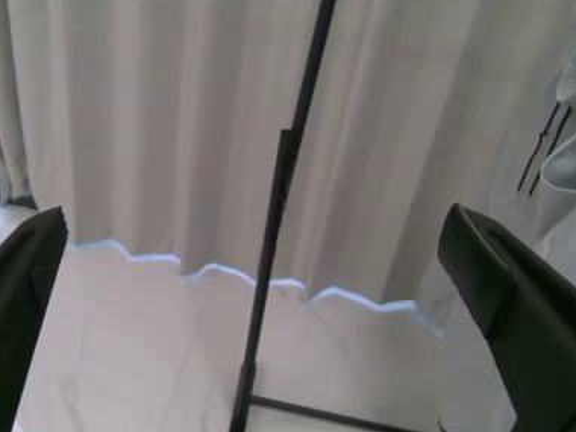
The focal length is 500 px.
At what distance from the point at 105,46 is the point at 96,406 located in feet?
3.232

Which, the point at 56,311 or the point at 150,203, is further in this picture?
the point at 150,203

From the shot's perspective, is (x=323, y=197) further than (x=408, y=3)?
Yes

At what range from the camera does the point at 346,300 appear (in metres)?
1.703

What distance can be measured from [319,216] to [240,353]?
48.3 centimetres

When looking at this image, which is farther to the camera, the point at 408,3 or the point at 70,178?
the point at 70,178

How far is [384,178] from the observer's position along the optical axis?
1524mm

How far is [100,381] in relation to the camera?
121.6 cm

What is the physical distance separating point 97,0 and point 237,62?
0.415 m

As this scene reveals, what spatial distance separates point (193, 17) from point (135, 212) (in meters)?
0.648

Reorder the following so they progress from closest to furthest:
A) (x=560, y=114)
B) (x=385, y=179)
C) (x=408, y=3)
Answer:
1. (x=560, y=114)
2. (x=408, y=3)
3. (x=385, y=179)

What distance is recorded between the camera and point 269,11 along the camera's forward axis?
4.347 ft

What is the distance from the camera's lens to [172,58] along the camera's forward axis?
137.3 centimetres

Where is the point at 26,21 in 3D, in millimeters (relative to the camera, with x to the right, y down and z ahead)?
(-749, -561, 1344)

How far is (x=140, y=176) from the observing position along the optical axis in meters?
1.542

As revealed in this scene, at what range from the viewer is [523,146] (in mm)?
825

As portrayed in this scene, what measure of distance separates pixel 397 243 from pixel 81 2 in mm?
1153

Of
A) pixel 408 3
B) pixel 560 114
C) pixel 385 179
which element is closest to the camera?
pixel 560 114

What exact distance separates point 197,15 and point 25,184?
35.54 inches

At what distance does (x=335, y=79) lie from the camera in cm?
138.8

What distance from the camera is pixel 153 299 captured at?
1517 millimetres

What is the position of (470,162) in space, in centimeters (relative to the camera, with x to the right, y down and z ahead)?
(50.1, -14.6, 147.6)

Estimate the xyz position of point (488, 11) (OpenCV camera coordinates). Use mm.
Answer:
(471, -487, 1278)
